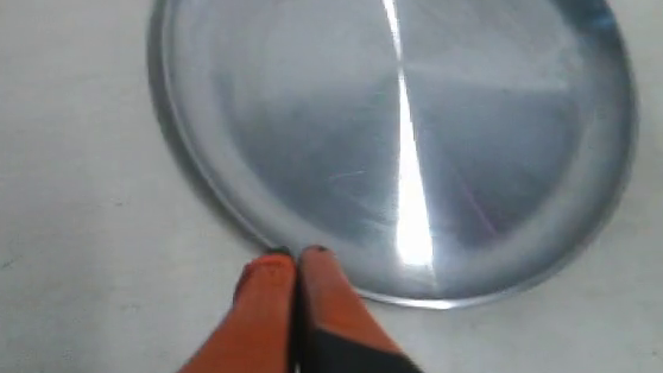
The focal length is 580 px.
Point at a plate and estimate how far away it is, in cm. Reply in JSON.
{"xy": [303, 89], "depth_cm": 29.6}
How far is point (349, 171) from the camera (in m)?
0.288
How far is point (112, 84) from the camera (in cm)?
28.3
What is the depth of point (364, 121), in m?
0.297
